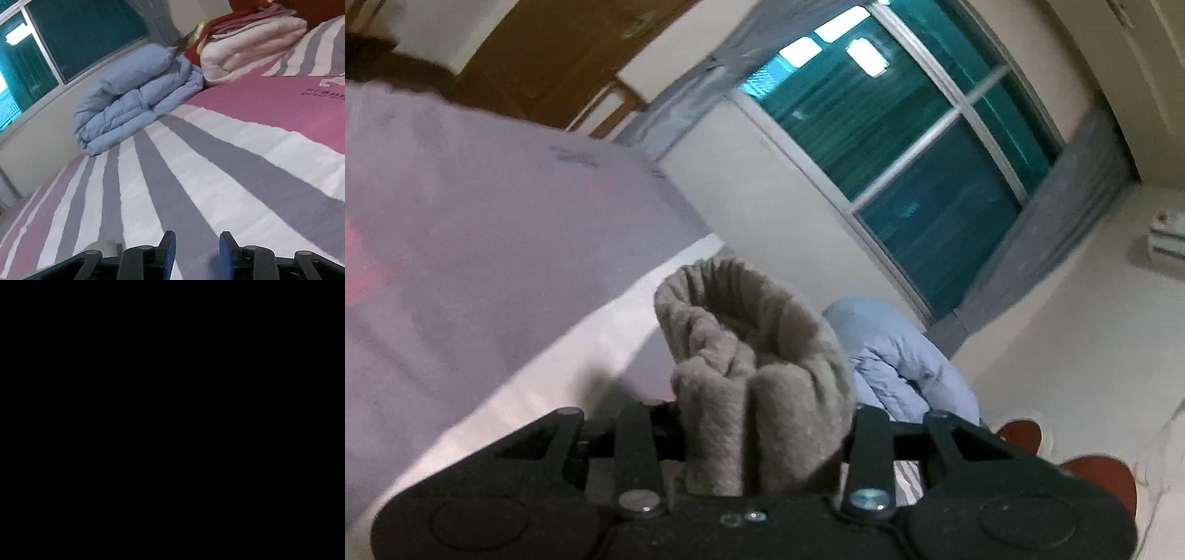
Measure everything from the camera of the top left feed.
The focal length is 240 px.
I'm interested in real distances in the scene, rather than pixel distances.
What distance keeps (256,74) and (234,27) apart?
0.782ft

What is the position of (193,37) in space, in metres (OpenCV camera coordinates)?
(0.074, -0.418, 0.917)

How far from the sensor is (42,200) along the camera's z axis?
0.83 m

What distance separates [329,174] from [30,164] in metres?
1.89

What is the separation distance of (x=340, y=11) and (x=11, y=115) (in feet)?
6.91

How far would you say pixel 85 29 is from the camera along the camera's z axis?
5.442 feet

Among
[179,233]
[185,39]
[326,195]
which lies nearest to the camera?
[326,195]

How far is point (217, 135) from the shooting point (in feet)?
1.48

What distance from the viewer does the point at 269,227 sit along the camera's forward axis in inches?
7.50

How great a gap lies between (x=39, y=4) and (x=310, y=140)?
2.11 metres

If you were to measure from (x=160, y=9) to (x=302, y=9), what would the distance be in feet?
3.62

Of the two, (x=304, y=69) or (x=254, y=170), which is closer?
(x=254, y=170)

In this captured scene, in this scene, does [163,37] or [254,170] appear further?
[163,37]

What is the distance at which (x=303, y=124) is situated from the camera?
320 millimetres

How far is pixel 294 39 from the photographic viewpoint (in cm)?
87.5

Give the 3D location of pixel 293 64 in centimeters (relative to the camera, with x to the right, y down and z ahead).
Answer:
(33.1, -22.5, 59.9)

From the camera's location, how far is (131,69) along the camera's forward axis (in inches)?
33.99

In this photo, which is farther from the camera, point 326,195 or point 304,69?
point 304,69

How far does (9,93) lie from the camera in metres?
1.56

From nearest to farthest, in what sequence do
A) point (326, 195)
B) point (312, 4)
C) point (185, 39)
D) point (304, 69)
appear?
point (326, 195), point (304, 69), point (312, 4), point (185, 39)

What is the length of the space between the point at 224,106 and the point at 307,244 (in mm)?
475

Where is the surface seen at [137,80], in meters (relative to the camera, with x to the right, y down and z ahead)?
(-0.133, -0.225, 0.880)

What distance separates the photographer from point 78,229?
1.329ft
